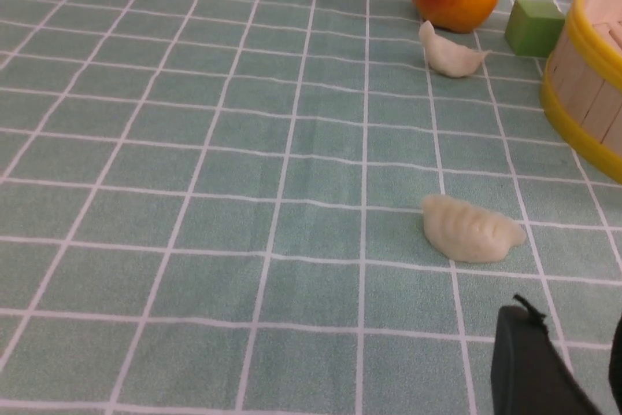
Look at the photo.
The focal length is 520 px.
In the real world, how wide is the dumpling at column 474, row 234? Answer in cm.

3.2cm

